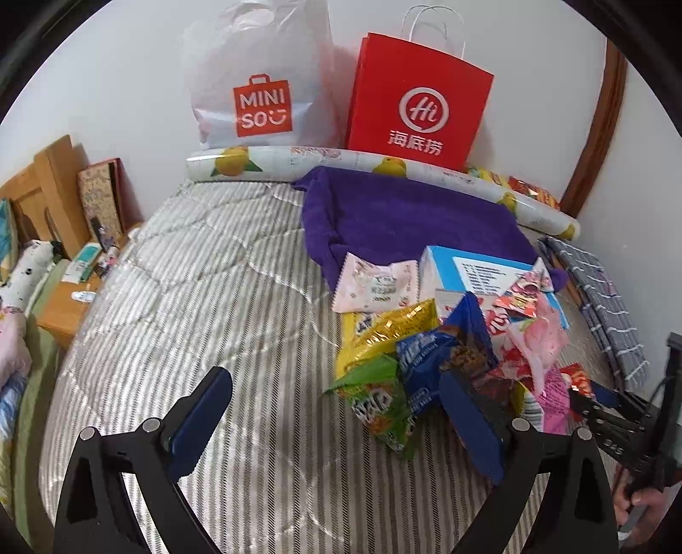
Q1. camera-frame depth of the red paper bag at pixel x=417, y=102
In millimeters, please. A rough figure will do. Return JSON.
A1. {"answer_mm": 324}

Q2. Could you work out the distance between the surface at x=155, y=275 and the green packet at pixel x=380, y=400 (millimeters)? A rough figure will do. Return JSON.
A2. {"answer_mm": 253}

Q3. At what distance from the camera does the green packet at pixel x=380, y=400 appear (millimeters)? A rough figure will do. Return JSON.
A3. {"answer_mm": 138}

